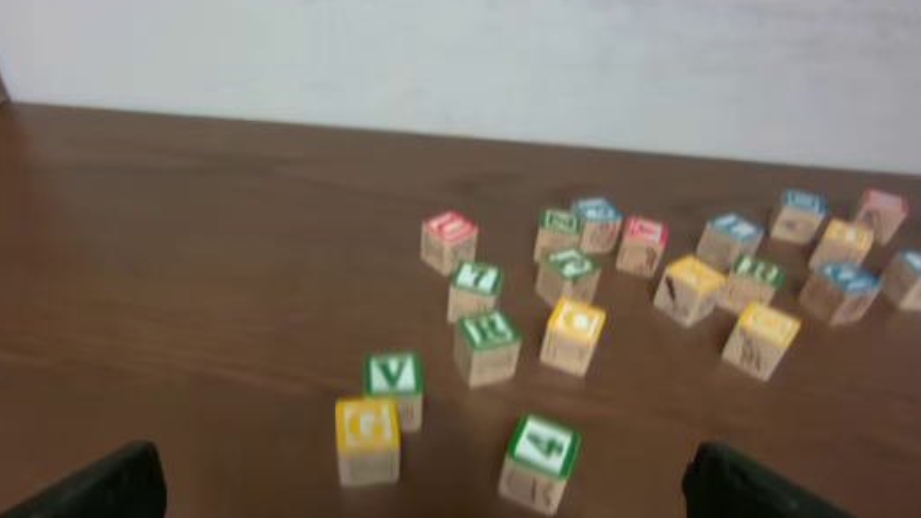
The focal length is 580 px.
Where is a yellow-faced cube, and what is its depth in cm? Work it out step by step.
Position in the image: (577, 321)
Edge pixels: (559, 369), (583, 304)
Size in the image = √((583 - 559)² + (369 - 304)²) = 69 px
Physical size ≈ 4.2 cm
Distance = focal length · physical size / size in the image = 580 · 4.2 / 69 = 35.3 cm
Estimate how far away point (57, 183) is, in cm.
50.9
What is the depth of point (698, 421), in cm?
32.9
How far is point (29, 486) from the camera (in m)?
0.285
